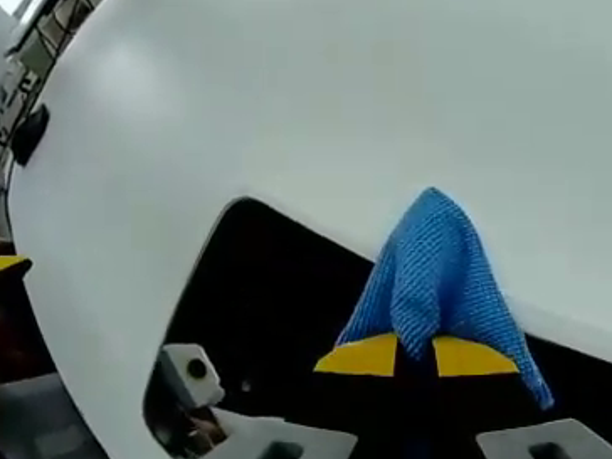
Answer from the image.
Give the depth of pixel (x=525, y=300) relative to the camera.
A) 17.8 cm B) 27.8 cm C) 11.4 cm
C
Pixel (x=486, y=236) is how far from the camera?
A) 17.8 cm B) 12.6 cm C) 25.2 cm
B
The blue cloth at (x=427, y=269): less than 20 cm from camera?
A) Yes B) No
A
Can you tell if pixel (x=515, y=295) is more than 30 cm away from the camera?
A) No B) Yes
A
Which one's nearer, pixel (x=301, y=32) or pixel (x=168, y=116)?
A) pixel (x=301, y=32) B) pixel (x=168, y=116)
A
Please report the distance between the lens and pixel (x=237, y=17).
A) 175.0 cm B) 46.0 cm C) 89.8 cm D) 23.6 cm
D
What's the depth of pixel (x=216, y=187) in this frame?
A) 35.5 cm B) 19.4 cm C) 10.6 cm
B
